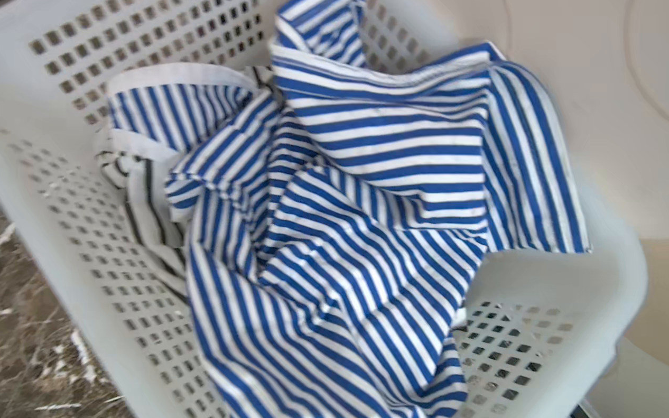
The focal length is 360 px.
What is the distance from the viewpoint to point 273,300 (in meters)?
0.21

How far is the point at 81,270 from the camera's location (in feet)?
0.53

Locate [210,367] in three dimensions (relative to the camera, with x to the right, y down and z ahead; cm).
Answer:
(-6.6, 7.8, 17.5)

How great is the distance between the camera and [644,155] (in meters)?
0.20

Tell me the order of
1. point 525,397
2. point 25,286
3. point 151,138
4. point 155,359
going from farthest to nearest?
point 25,286, point 151,138, point 525,397, point 155,359

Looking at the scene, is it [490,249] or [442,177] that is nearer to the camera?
[442,177]

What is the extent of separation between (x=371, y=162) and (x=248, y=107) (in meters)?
0.10

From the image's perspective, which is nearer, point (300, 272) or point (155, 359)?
point (155, 359)

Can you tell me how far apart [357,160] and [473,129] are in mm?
63

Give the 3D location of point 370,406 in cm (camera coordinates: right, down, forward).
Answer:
(1.8, 9.3, 17.4)

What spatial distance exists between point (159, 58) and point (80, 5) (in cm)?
5.9

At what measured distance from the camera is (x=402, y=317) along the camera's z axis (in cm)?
22.3

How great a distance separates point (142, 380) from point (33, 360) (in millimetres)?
155

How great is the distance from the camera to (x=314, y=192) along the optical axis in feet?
0.74

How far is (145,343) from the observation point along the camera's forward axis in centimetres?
16.6

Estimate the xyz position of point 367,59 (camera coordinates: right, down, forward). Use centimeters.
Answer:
(2.3, -10.5, 28.8)

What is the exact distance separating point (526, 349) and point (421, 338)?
0.06 metres

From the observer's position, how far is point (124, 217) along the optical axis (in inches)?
8.63

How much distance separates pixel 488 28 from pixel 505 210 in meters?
0.11

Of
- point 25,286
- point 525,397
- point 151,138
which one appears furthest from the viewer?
point 25,286

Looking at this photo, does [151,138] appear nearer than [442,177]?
No

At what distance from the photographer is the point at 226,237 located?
0.21 metres

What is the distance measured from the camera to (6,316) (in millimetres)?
234
